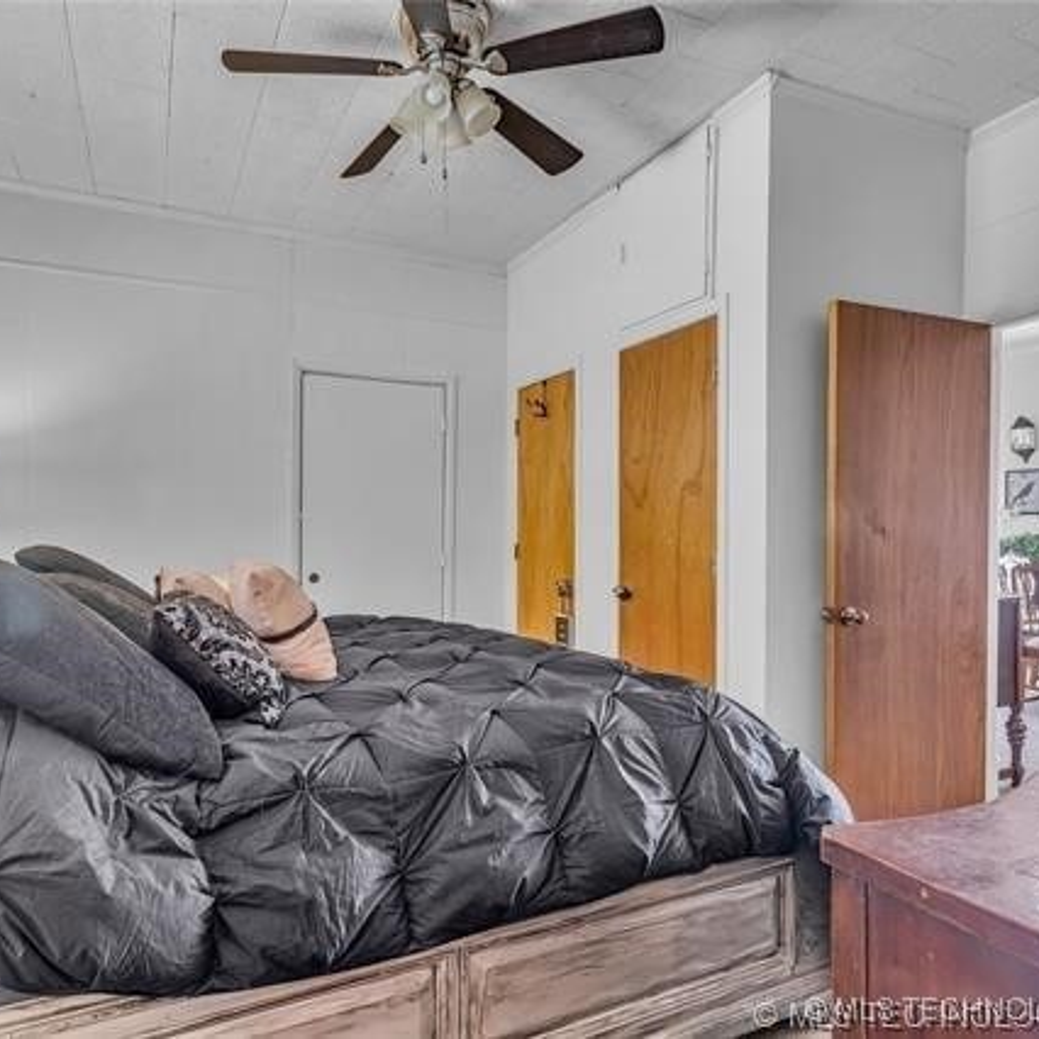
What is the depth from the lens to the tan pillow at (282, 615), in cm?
197.4
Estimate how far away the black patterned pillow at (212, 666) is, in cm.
159.3
